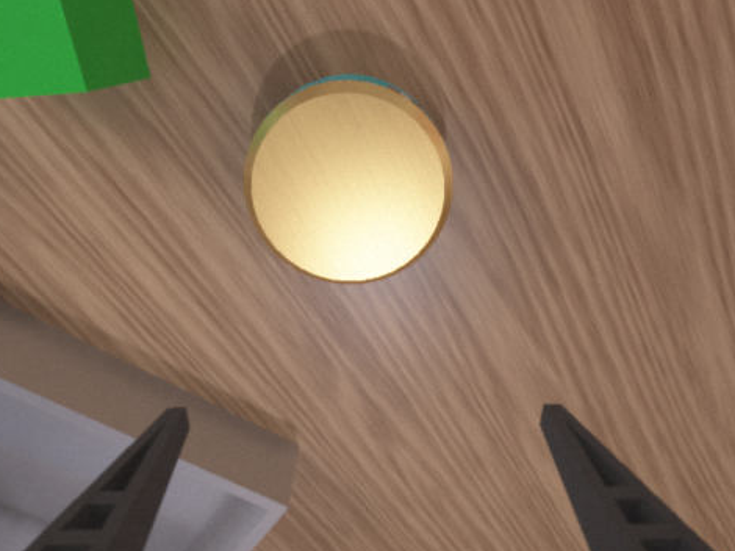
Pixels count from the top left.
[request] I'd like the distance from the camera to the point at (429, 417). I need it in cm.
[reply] 29.5 cm
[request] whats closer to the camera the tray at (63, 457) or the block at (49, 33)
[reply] the block
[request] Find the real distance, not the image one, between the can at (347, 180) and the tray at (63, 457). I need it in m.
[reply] 0.259 m
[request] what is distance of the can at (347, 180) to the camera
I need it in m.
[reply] 0.197 m
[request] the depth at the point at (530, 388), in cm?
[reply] 28.5 cm
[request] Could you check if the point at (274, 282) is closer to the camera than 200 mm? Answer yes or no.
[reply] no
